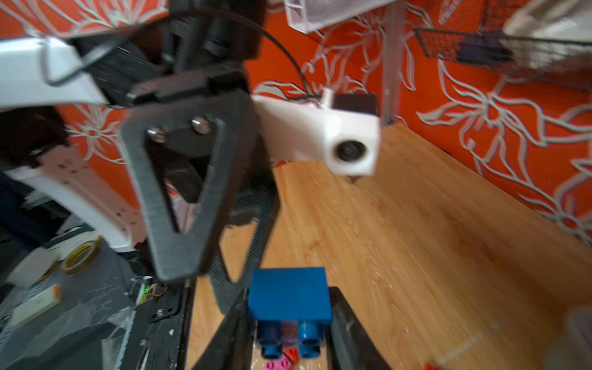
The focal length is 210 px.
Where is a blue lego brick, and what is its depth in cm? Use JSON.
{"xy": [288, 293], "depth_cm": 8.0}
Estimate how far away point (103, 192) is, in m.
0.335
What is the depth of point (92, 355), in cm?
42.1
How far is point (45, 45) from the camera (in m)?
0.196
